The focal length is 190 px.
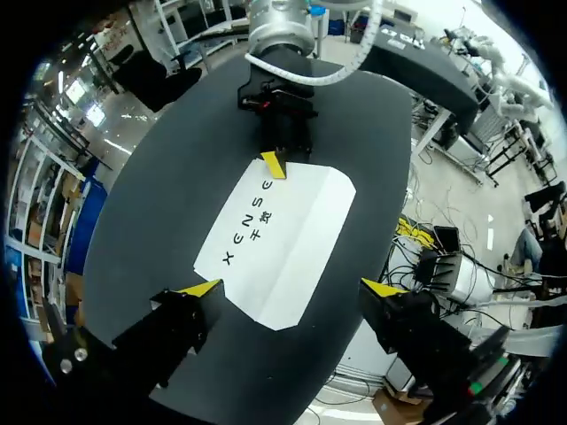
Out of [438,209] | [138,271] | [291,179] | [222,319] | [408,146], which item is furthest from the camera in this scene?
[438,209]

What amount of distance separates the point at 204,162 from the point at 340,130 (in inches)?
11.60

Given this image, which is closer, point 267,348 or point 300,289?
point 300,289

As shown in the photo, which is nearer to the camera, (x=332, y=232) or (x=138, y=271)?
(x=332, y=232)

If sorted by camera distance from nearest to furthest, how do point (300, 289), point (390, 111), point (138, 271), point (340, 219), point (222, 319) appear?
point (300, 289) < point (340, 219) < point (222, 319) < point (138, 271) < point (390, 111)

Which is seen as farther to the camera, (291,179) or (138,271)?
(138,271)

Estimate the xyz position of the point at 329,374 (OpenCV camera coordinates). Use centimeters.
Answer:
(6.0, 25.0, 21.8)

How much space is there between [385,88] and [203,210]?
0.597 meters

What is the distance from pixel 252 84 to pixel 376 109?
340 millimetres

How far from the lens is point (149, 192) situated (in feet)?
1.118

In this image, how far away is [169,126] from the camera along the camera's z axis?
1.328ft

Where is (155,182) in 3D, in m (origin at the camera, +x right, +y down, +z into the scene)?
(-0.319, -0.084, 0.347)

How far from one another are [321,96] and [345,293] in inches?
17.41

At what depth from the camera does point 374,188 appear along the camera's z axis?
0.308 meters

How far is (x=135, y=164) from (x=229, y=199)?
0.392 metres

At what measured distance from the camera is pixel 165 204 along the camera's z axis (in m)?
0.327

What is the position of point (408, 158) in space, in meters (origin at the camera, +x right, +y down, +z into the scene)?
(0.250, -0.130, 0.327)

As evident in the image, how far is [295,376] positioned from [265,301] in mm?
180

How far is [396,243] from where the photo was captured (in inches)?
37.13

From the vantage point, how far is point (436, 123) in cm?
84.1

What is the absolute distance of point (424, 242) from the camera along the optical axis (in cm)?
93.9

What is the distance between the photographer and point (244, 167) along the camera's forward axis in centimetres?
33.6

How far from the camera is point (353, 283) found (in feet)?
0.861
